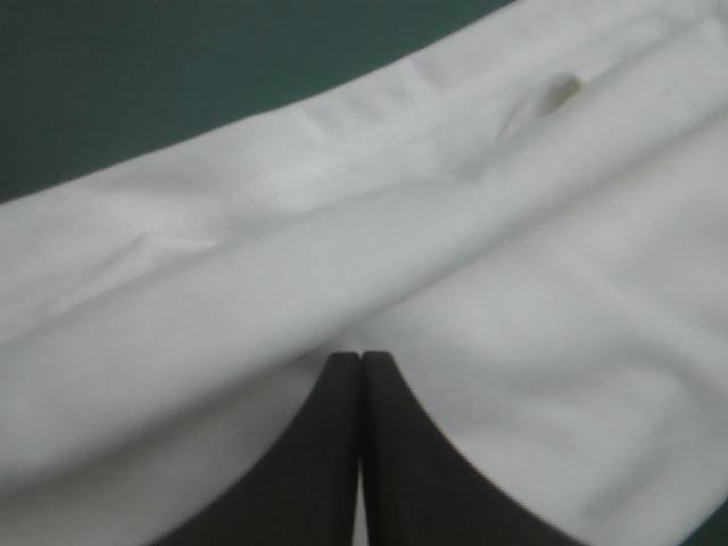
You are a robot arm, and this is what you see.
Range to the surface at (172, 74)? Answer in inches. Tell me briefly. It's roughly 6.0 inches from the lens.
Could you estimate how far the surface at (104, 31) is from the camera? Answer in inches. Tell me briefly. About 5.8 inches.
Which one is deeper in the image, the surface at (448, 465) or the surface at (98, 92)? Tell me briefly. The surface at (98, 92) is further.
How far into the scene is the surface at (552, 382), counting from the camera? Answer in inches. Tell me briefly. About 6.8 inches from the camera.
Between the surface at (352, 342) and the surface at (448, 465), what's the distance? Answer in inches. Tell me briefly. Around 3.2 inches.
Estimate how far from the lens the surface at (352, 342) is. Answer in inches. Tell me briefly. About 6.1 inches from the camera.
